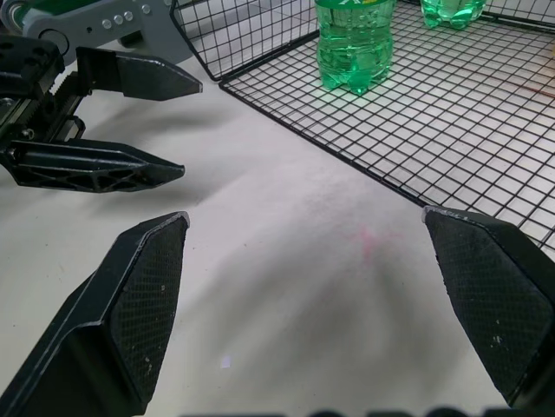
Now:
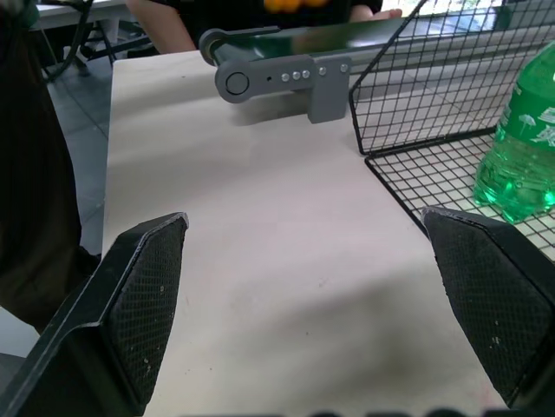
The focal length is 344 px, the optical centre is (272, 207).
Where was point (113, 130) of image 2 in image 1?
out of view
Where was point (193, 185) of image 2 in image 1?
hidden
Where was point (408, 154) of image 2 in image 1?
[259, 68]
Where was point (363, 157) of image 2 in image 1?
[217, 83]
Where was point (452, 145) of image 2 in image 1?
[297, 49]
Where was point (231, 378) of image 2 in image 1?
hidden
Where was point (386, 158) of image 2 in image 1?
[239, 78]
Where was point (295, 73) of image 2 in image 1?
[116, 17]
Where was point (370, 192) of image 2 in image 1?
[229, 110]
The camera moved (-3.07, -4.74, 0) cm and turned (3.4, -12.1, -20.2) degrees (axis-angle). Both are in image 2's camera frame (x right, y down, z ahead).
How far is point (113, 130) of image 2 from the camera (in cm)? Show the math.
Same point in image 1: out of view, so can't triangulate
Estimated depth ≈ 38.0 cm
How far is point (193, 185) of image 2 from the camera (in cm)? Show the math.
Same point in image 1: hidden, so can't triangulate
Estimated depth ≈ 29.9 cm
